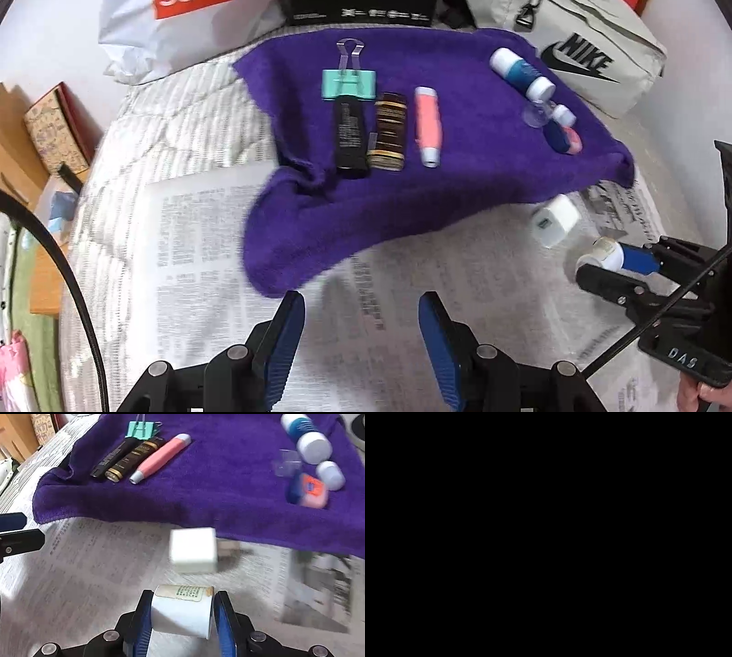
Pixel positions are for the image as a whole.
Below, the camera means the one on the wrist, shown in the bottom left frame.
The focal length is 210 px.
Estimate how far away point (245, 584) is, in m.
0.142
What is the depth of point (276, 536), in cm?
14.4
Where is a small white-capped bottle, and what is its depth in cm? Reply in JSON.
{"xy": [331, 475], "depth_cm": 15.5}
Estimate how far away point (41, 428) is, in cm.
58.6
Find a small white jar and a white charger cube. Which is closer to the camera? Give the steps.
Small white jar: at (181, 608), depth ≈ 10.3 cm
White charger cube: at (193, 550), depth ≈ 13.3 cm
Depths: 10.3 < 13.3
Closer: small white jar
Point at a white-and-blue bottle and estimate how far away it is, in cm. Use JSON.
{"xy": [304, 436], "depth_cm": 17.1}
